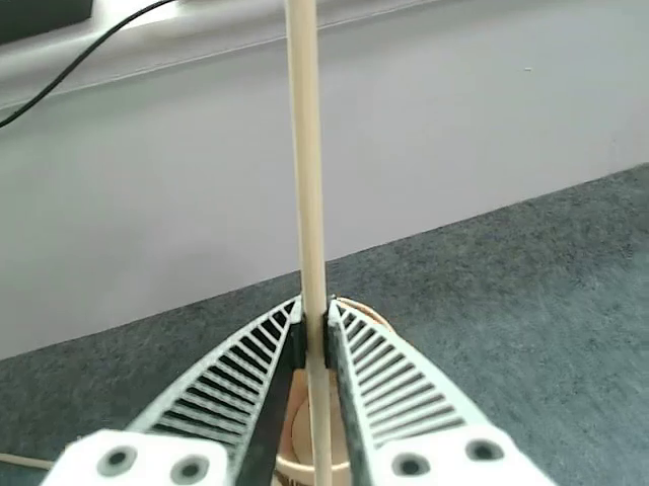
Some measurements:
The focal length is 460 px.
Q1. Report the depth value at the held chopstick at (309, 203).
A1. 4.4 inches

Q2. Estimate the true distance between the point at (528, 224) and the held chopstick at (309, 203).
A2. 16.6 inches

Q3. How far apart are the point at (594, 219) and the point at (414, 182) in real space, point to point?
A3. 7.8 inches

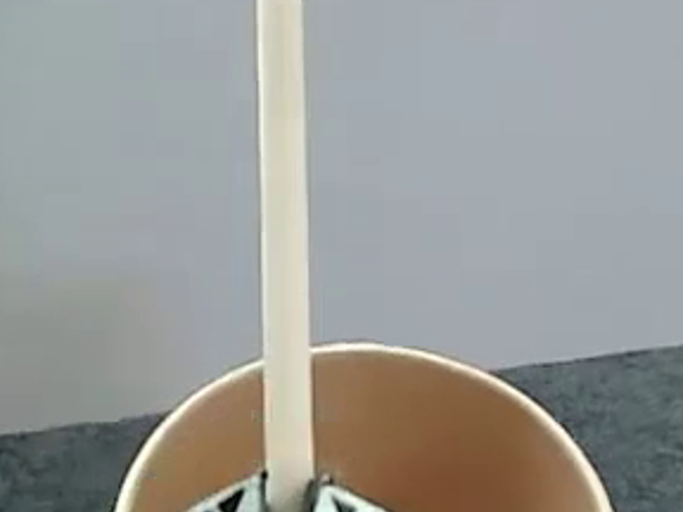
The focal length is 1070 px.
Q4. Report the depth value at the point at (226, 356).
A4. 15.9 inches

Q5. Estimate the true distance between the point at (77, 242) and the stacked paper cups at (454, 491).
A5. 8.0 inches

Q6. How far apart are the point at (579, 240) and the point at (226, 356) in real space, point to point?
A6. 5.6 inches

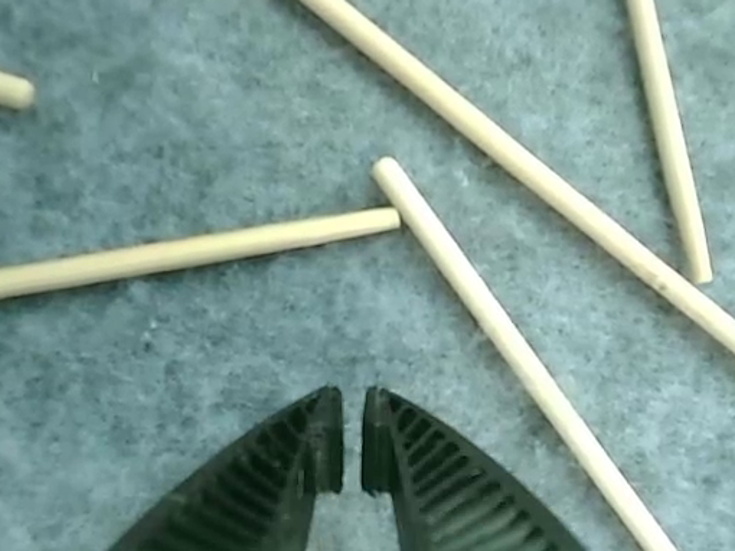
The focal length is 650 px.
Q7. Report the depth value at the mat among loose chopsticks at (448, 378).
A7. 5.4 inches

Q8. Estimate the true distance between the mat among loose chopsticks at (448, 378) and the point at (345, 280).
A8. 1.2 inches

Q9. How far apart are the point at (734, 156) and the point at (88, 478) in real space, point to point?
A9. 6.0 inches

